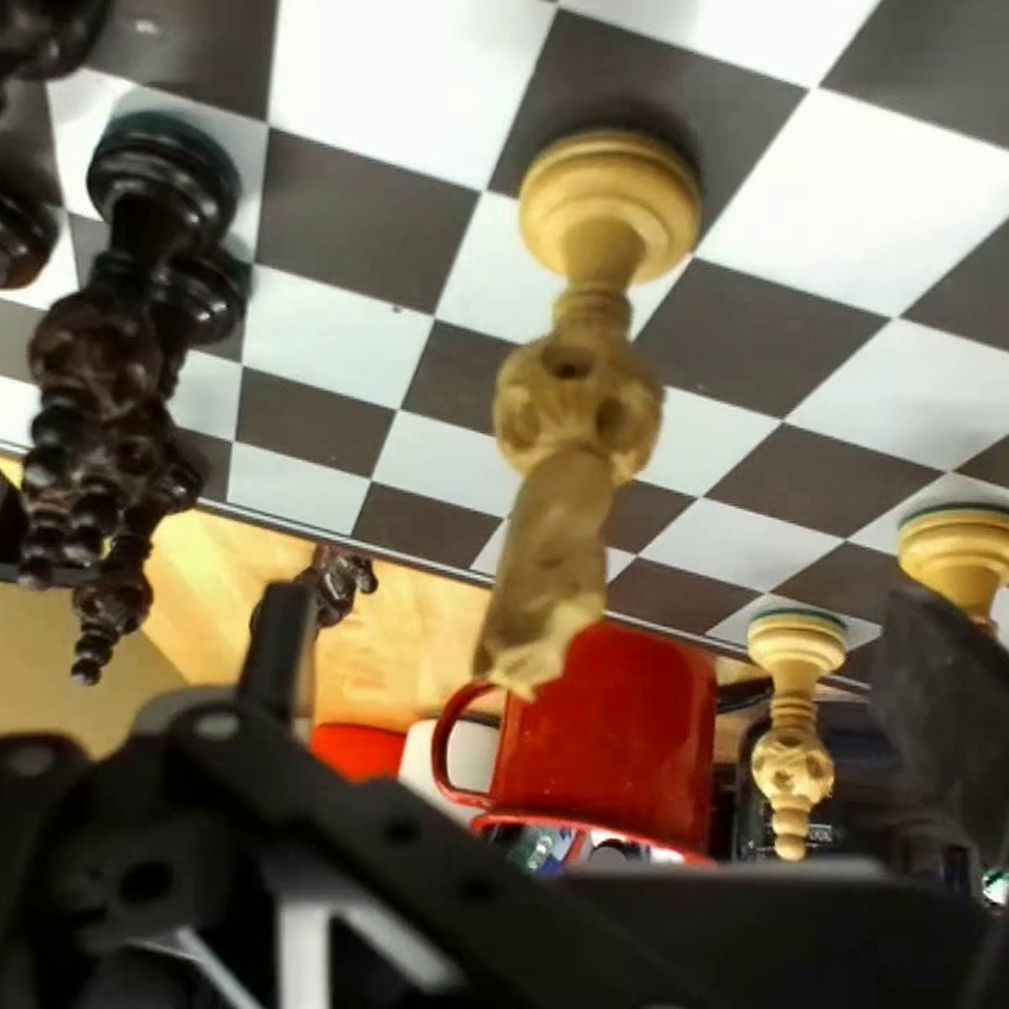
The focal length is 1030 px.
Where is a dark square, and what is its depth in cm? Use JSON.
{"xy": [366, 222], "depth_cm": 19.1}
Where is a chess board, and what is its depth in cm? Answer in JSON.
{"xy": [995, 166], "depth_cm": 15.4}
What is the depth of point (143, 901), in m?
0.111
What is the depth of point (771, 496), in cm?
24.8
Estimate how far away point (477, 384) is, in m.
0.231
